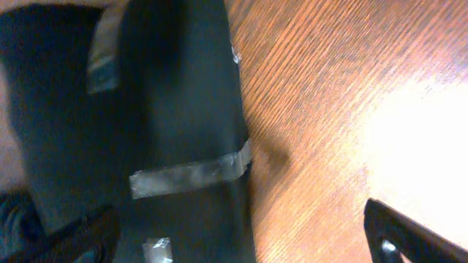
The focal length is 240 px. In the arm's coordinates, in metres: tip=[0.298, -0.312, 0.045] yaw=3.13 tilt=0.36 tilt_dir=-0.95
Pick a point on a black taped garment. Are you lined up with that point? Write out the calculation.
Black taped garment: pixel (168, 110)
Going straight down, the gripper lands at: (251, 175)
Gap right in the image: about -0.045 m
Gap up in the image: about 0.039 m
Image right, in the arm's axes = (cos(yaw), sin(yaw)) = (cos(3.13), sin(3.13)) = (-1.000, 0.012)
Image up, in the arm's axes = (-sin(yaw), cos(yaw)) = (-0.012, -1.000)
Move = gap right * image right + gap up * image up = -0.045 * (-1.000, 0.012) + 0.039 * (-0.012, -1.000) = (0.045, -0.040) m
Goal = tip + move = (0.298, -0.312) + (0.045, -0.040) = (0.343, -0.352) m
Length of the move = sqrt(0.045^2 + (-0.040)^2) = 0.060 m
Lined up (within 0.02 m)? 0.060 >= 0.02, so no
